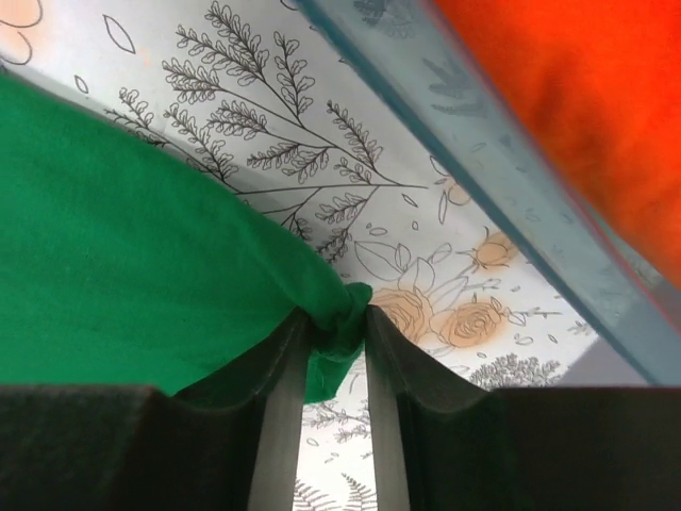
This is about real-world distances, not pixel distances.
### Length of the straight line joining the point at (x=278, y=395) and the point at (x=154, y=112)? Round it.
Roughly 9 cm

### Length of the straight line joining the point at (x=502, y=249) and the point at (x=356, y=441)? Round it.
Roughly 13 cm

### Length of the straight line joining the point at (x=394, y=49) and the point at (x=538, y=79)? Round it.
Roughly 6 cm

### Where along the depth axis is the point at (x=154, y=112), counting from the camera? Round it.
Roughly 12 cm

### Is the point at (x=502, y=249) more remote from the camera than the point at (x=356, y=441)?
No

### I want to know how far the point at (x=278, y=395) is from the camera. Round it.
Roughly 8 cm

### which is nearer, the point at (x=637, y=126) or the point at (x=394, y=49)
The point at (x=637, y=126)

